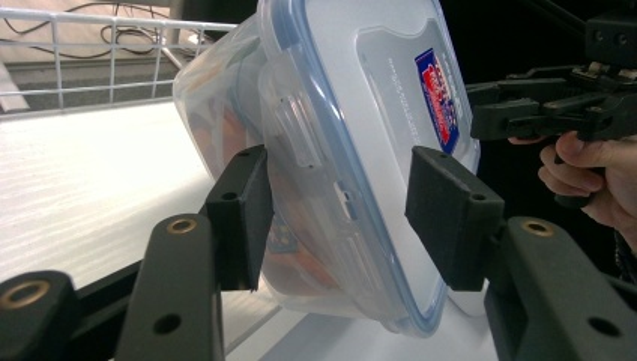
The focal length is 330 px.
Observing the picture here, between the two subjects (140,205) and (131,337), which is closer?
(131,337)

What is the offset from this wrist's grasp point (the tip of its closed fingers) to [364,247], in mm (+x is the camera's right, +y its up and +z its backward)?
(8, -24, -16)

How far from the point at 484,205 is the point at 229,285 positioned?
0.228 feet

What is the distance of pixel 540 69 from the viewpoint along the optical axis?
26.8 centimetres

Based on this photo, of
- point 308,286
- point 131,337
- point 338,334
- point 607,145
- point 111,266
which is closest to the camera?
point 131,337

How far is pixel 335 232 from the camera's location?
0.129 metres

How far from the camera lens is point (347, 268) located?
0.135 m

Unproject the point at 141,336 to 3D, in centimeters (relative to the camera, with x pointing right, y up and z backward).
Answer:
(-2.7, -2.4, -5.0)

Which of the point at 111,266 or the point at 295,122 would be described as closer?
the point at 295,122

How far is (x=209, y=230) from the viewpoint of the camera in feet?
0.247

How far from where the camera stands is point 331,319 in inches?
15.03

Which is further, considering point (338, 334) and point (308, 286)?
point (338, 334)

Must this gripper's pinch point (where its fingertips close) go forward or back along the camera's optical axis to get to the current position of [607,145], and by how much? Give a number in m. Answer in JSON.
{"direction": "forward", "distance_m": 0.105}

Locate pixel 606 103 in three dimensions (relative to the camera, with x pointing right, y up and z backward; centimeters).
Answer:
(18.1, 4.9, -20.4)

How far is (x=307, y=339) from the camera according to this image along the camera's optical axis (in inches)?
13.91

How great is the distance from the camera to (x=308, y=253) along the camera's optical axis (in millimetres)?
151

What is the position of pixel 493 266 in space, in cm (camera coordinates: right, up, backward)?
(4.4, -2.2, -8.2)

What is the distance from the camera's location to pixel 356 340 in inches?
14.85

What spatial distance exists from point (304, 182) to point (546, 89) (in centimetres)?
23.1

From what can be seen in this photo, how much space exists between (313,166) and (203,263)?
0.061 metres

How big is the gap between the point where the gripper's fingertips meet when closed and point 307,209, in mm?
29

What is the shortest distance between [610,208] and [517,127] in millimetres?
126

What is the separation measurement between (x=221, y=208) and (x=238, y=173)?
18 millimetres

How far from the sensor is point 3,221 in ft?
0.997

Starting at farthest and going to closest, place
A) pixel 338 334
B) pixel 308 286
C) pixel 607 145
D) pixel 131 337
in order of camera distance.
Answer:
pixel 338 334 → pixel 607 145 → pixel 308 286 → pixel 131 337

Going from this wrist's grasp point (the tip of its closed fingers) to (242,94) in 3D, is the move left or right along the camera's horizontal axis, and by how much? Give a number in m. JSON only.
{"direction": "left", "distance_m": 0.043}

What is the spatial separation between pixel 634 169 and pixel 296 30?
25.4 cm
